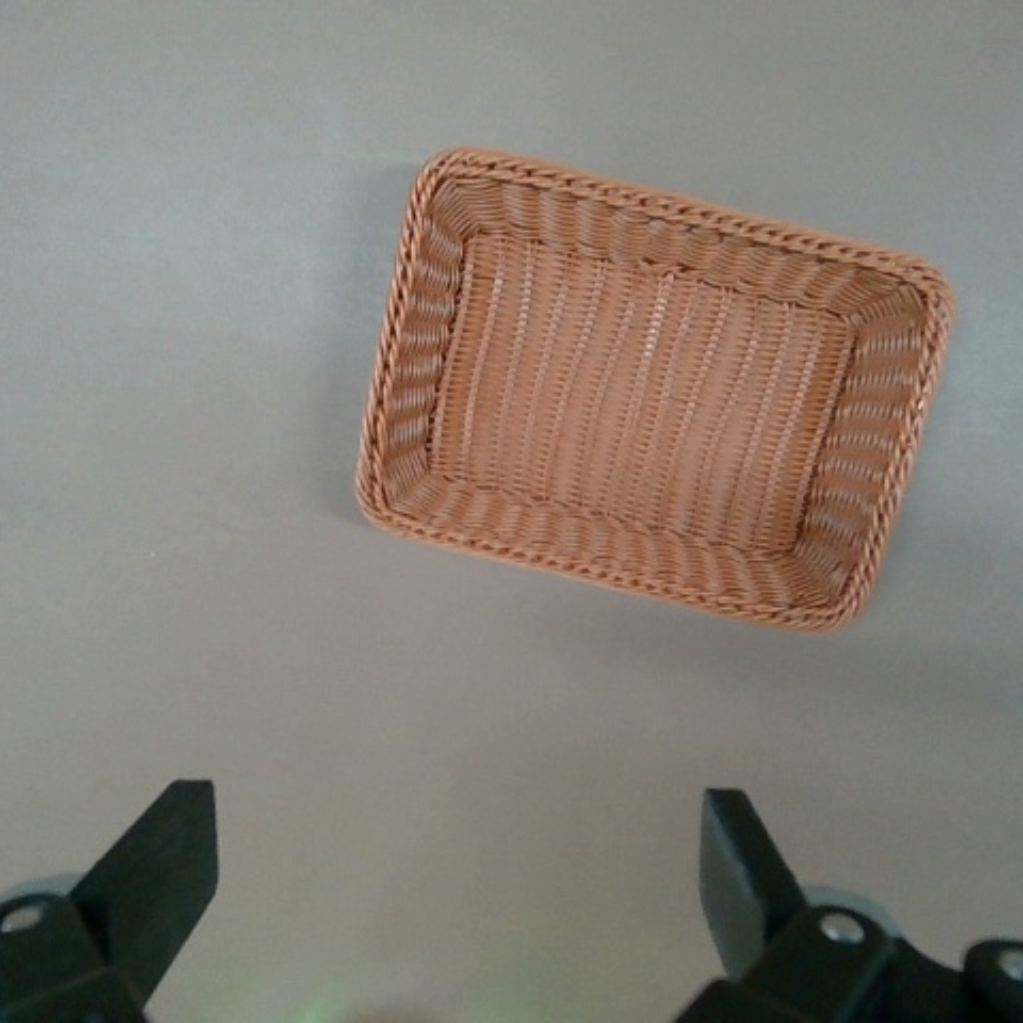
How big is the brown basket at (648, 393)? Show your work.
Real size ≈ 34.4 cm
Edges: (384, 326), (912, 457)
Size in the image = √((912 - 384)² + (457 - 326)²) = 544 px
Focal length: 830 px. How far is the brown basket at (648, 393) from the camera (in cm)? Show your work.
Depth = focal length × real size / size in the image = 830 × 34.4 / 544 = 52.5 cm
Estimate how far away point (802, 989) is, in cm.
9.2
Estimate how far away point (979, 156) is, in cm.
54.7
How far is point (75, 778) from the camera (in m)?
0.65
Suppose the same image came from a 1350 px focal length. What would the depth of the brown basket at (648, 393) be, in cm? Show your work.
Depth = focal length × real size / size in the image = 1350 × 34.4 / 544 = 85.4 cm
